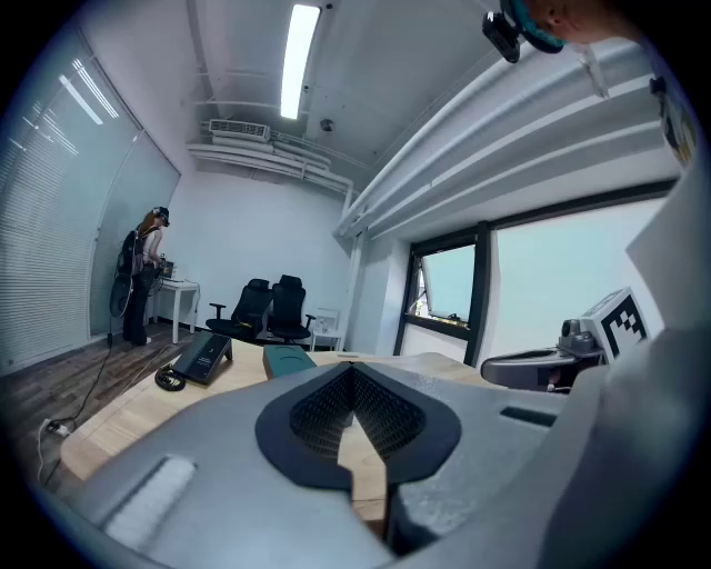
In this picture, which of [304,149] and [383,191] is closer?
[383,191]

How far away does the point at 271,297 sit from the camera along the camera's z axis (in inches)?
86.06

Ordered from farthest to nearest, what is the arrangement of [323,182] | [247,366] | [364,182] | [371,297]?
[364,182] > [323,182] > [371,297] > [247,366]

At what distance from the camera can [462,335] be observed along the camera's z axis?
118.5 cm

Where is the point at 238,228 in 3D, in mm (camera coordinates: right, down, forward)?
(-1833, -842, 2266)

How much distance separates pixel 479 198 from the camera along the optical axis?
0.95 m

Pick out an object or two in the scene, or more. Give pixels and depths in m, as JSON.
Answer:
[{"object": "container", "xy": [290, 359], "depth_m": 0.522}]

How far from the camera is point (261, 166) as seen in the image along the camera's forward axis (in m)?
2.12

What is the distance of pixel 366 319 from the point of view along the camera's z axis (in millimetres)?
2233

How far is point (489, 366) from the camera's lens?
14.8 centimetres

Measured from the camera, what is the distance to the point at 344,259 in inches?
114.69

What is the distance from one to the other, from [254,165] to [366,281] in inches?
100.44

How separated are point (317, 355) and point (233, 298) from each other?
2198mm

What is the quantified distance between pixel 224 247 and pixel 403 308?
272.9 cm

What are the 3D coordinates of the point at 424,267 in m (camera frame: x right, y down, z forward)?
(0.849, -0.177, 1.942)

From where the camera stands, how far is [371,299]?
219.1 centimetres

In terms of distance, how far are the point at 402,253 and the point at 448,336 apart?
104.5 centimetres

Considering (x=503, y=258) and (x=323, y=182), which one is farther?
(x=323, y=182)
